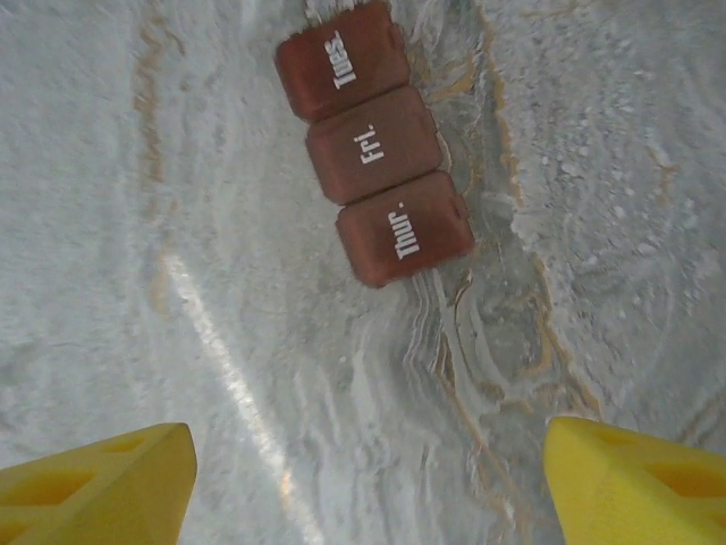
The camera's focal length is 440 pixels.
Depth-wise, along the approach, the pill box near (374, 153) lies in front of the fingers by 7.3 cm.
